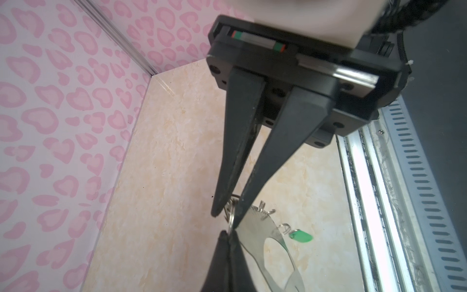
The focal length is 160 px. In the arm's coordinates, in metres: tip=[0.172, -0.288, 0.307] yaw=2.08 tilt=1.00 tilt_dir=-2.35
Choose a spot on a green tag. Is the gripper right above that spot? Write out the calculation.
Green tag: at (299, 235)
Spot straight below the gripper: (282, 236)
Offset right in the image: about 0.032 m
Offset up in the image: about 0.000 m
Image right, in the arm's axes = (cos(yaw), sin(yaw)) = (cos(2.08), sin(2.08)) = (-0.487, 0.873)
Image up, in the arm's axes = (-sin(yaw), cos(yaw)) = (-0.873, -0.487)
Move = offset right * image right + offset up * image up = 0.032 * (-0.487, 0.873) + 0.000 * (-0.873, -0.487) = (-0.016, 0.028) m
Target = tip + move = (0.172, -0.288) + (-0.016, 0.028) = (0.156, -0.260) m
Length of the move = sqrt((-0.016)^2 + 0.028^2) = 0.032 m
Lined up (within 0.02 m)? 0.032 >= 0.02, so no
